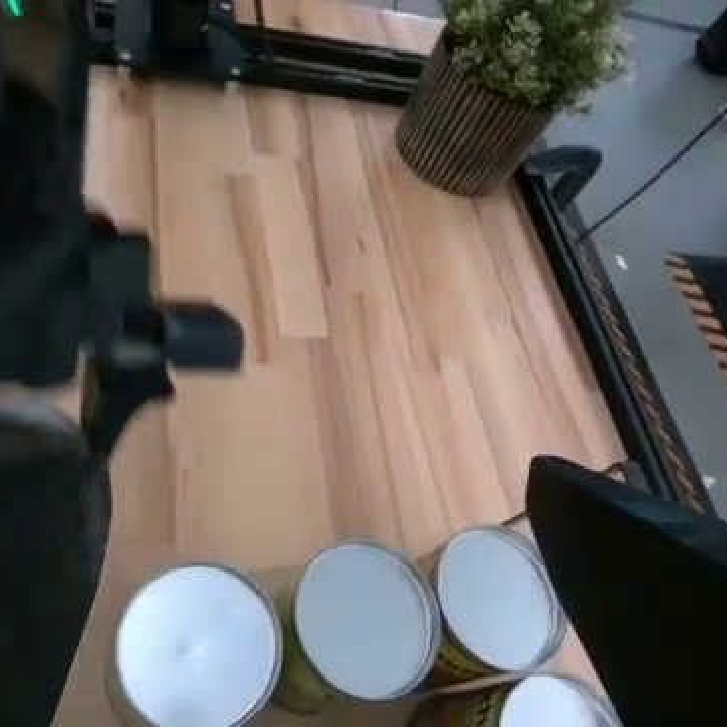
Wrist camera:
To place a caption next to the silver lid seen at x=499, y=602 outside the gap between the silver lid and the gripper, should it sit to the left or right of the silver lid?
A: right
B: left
A

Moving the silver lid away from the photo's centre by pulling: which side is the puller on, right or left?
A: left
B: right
B

